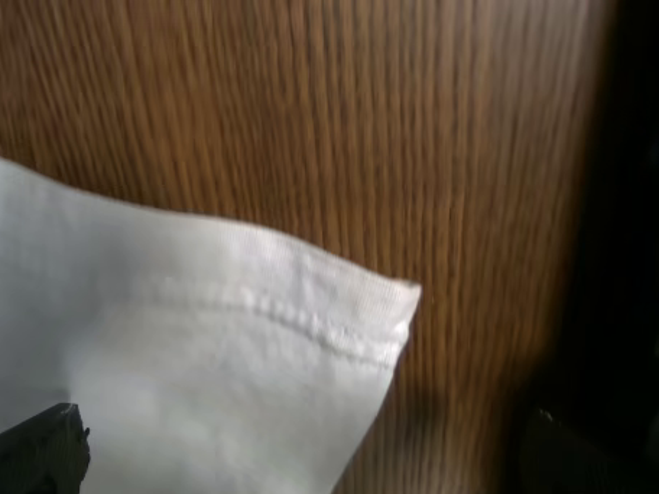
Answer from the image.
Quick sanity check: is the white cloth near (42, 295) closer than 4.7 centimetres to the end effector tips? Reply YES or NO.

NO.

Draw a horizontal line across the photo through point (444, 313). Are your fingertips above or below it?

Below.

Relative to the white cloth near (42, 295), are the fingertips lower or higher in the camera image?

Lower.

